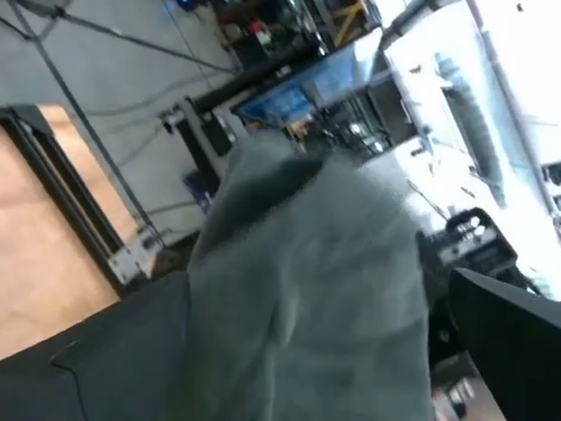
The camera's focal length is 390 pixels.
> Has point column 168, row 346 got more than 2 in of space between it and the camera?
Yep
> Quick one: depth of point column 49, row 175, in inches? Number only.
25.7
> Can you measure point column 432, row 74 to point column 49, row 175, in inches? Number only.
186.9
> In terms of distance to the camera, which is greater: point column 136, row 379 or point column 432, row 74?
point column 432, row 74
